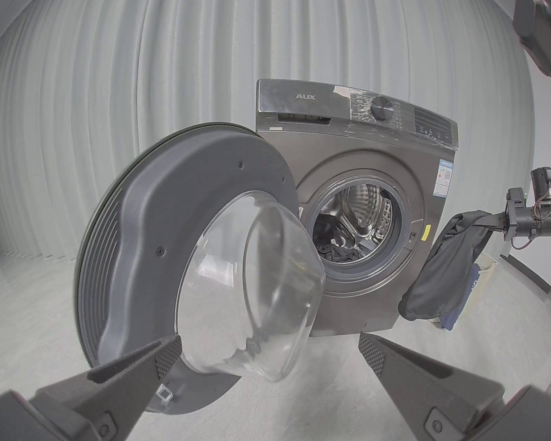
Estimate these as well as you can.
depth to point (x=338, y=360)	55.6 centimeters
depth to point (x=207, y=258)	17.7 centimeters
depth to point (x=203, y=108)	79.4 centimeters
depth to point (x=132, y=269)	11.2 centimeters
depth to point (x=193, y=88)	75.4 centimeters
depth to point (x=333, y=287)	58.9 centimeters
